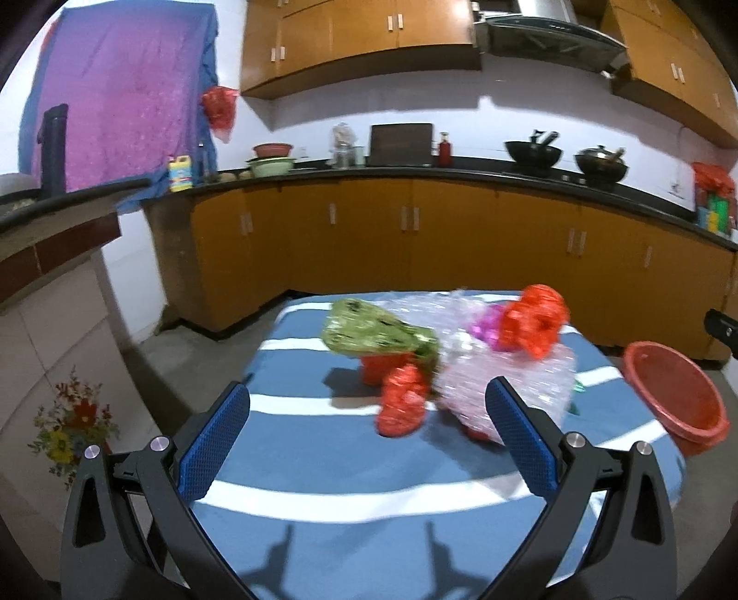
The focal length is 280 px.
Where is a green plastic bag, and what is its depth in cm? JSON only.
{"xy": [360, 327], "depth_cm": 28.2}
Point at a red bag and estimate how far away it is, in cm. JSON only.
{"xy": [219, 100], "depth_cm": 130.8}
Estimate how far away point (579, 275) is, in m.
0.990
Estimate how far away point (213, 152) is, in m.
1.455
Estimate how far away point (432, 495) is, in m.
0.197
